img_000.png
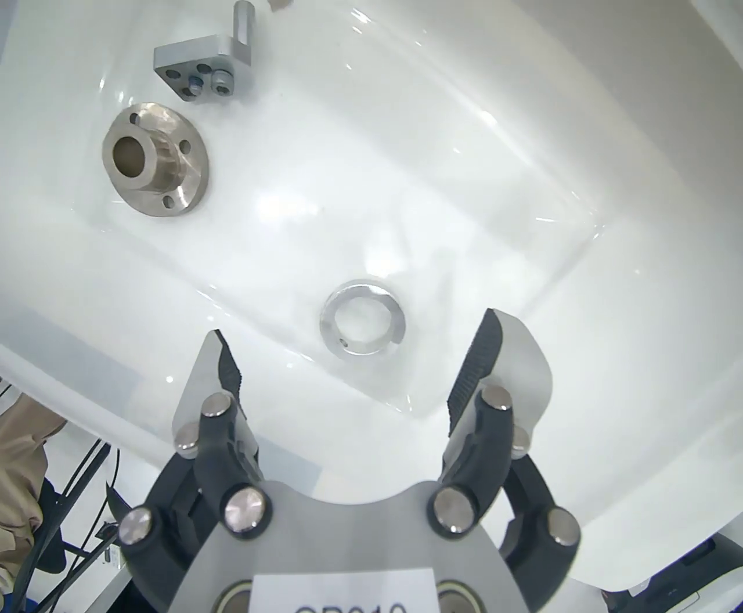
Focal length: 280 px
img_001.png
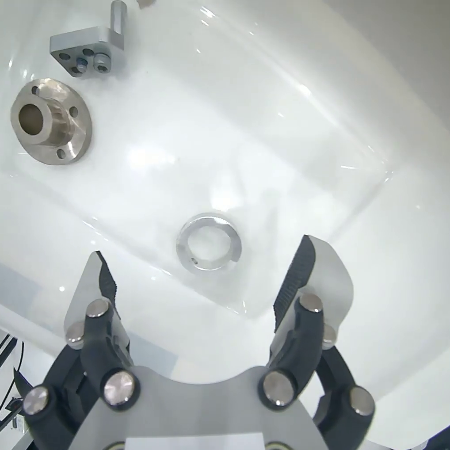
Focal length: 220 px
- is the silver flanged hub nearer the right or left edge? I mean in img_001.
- Left
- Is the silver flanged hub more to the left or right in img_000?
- Left
